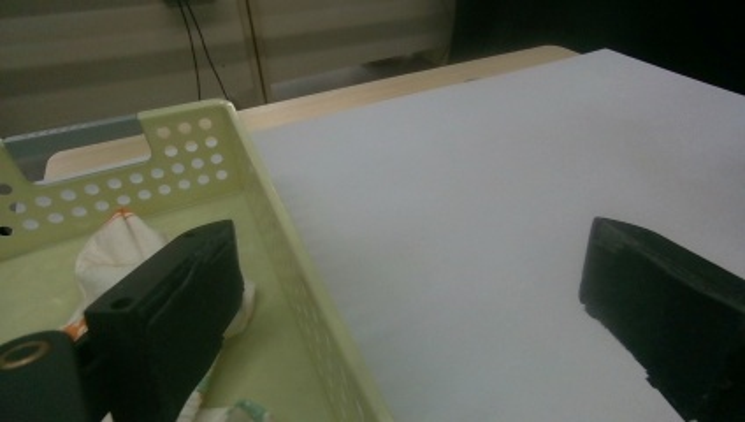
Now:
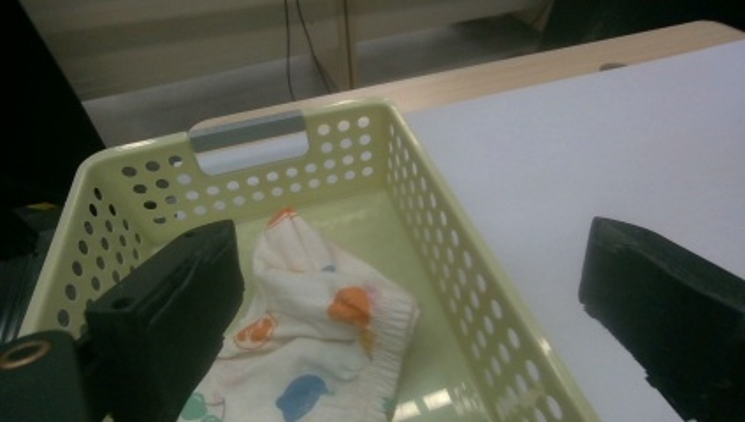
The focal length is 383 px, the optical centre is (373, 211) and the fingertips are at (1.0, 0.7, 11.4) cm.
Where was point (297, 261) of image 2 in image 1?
[126, 256]
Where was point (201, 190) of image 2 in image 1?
[28, 202]
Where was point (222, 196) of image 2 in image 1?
[56, 207]
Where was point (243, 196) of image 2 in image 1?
[83, 206]
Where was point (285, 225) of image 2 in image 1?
[116, 225]
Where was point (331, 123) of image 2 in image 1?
[170, 126]
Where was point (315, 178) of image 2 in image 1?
[164, 184]
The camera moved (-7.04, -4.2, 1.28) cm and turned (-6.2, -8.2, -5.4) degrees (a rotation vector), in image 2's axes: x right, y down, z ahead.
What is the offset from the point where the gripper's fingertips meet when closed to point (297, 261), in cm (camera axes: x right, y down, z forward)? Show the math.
Match in image 1: (126, 256)
Lens distortion: small
Without the rotation = (126, 256) rotated by (6.2, 8.2, 5.4) degrees = (197, 193)
Disparity in x = 197 - 297 = -100 px
Pixels from centre = 197 - 373 = -176 px
Depth = (focal length · move right - pixels from centre · move ahead) / disparity = (383 · (-7.04) - (-176) · 1.28) / (-100) = (-2696.32 - (-225.28)) / (-100) = -2471.04 / (-100) = 24.7 cm
Right of the camera = (x - centre x) · depth / focal length = (297 - 373) · 24.7 / 383 = -4.9 cm
Down from the camera = (y - centre y) · depth / focal length = (261 - 211) · 24.7 / 383 = 3.2 cm
Offset = (right, down, depth) - fingertips = (-4.9, 3.2, 24.7) - (1.0, 0.7, 11.4) = (-5.9, 2.5, 13.3) cm
Is that point where the fingertips would close? no
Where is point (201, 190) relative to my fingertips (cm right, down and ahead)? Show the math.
Match in image 1: (28, 202)
Lens distortion: small
Without the rotation = (28, 202) rotated by (6.2, 8.2, 5.4) degrees = (117, 136)
Disparity in x = 117 - 201 = -84 px
Pixels from centre = 117 - 373 = -256 px
Depth = (focal length · move right - pixels from centre · move ahead) / disparity = (383 · (-7.04) - (-256) · 1.28) / (-84) = (-2696.32 - (-327.68)) / (-84) = -2368.64 / (-84) = 28.2 cm
Right of the camera = (x - centre x) · depth / focal length = (201 - 373) · 28.2 / 383 = -12.7 cm
Down from the camera = (y - centre y) · depth / focal length = (190 - 211) · 28.2 / 383 = -1.5 cm
Offset = (right, down, depth) - fingertips = (-12.7, -1.5, 28.2) - (1.0, 0.7, 11.4) = (-13.7, -2.2, 16.8) cm
Is that point where the fingertips would close? no
